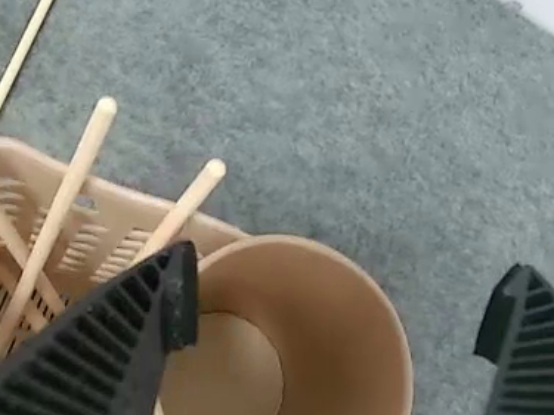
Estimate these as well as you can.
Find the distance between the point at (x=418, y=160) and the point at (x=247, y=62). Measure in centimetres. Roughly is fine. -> 13 cm
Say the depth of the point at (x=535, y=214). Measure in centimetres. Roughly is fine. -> 47 cm
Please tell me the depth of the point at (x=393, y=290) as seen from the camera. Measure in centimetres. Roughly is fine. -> 42 cm
